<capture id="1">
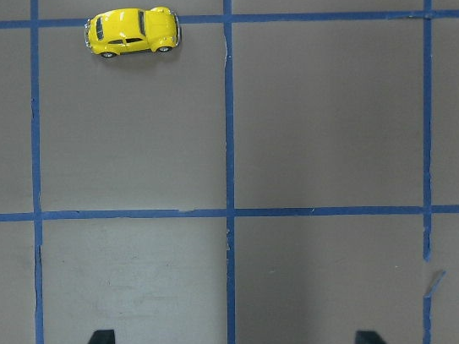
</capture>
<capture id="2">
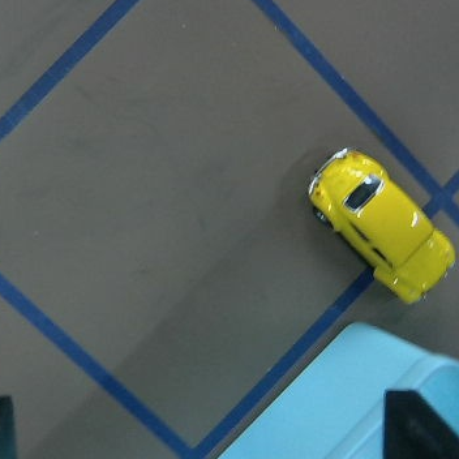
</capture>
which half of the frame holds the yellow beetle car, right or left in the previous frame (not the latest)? left
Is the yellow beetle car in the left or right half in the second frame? right
